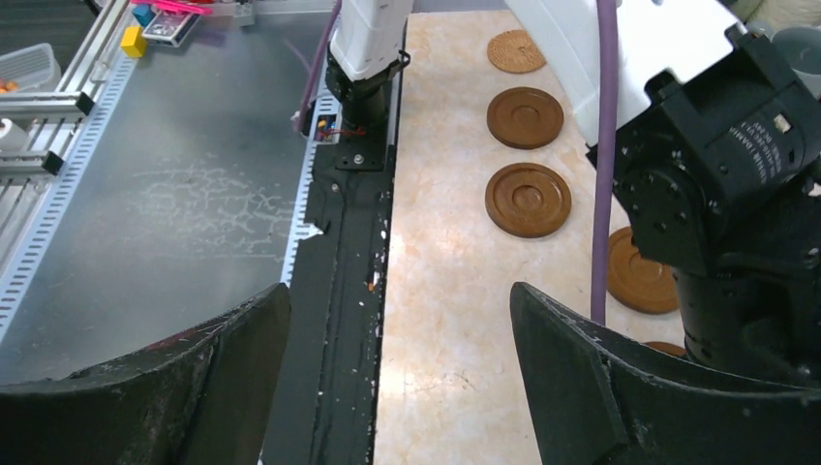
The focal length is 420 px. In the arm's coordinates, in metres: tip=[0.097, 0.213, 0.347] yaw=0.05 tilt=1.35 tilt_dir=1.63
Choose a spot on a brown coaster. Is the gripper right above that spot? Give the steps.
Brown coaster: at (529, 193)
Going straight down, the gripper lands at: (420, 401)
Gap right in the picture ≈ 0.147 m
Gap up in the picture ≈ 0.254 m
Picture right, in the arm's axes = (cos(yaw), sin(yaw)) = (cos(0.05), sin(0.05)) = (0.999, 0.050)
Picture up, in the arm's axes = (-sin(yaw), cos(yaw)) = (-0.050, 0.999)
Move = gap right × picture right + gap up × picture up = 0.147 × (0.999, 0.050) + 0.254 × (-0.050, 0.999) = (0.134, 0.261) m
Goal = tip + move = (0.097, 0.213) + (0.134, 0.261) = (0.231, 0.474) m
Length of the move = √(0.134² + 0.261²) = 0.293 m
Lined up (within 0.02 m)? 0.293 ≥ 0.02, so no
